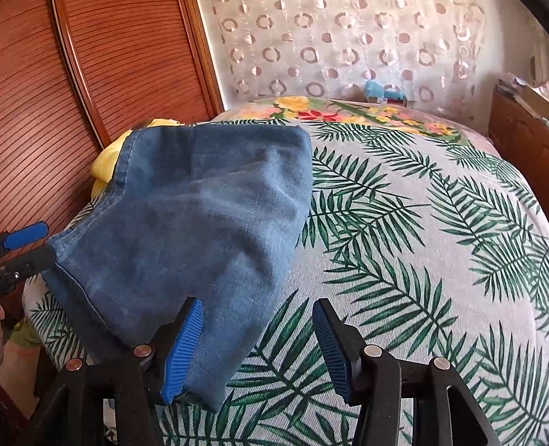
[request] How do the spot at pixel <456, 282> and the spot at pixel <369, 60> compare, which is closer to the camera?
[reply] It's the spot at pixel <456, 282>.
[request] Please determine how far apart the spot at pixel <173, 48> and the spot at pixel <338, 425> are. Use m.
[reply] It's about 1.414 metres.
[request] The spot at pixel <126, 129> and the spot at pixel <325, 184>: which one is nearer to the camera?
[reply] It looks like the spot at pixel <325, 184> is nearer.
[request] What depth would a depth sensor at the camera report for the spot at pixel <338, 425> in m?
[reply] I'd say 0.121 metres.
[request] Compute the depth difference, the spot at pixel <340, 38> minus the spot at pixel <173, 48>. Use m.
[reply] Roughly 0.609 metres.
